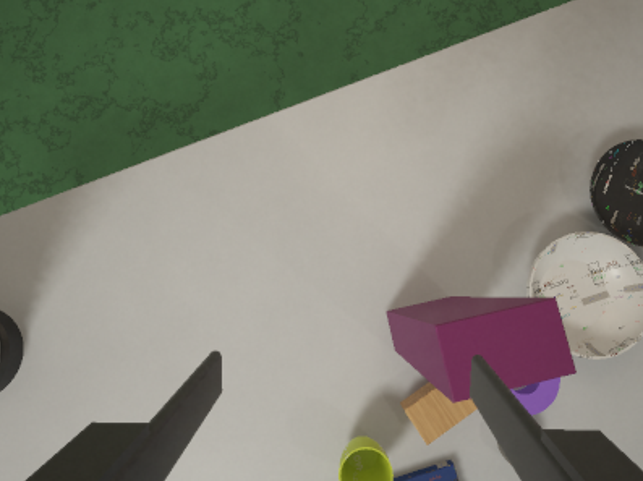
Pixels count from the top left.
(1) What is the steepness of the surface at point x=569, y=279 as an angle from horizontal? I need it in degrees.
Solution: 0
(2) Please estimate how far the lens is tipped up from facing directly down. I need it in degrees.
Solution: 8
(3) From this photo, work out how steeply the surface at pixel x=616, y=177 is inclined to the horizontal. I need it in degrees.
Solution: 1
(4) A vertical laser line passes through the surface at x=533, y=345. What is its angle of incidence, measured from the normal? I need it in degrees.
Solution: 0
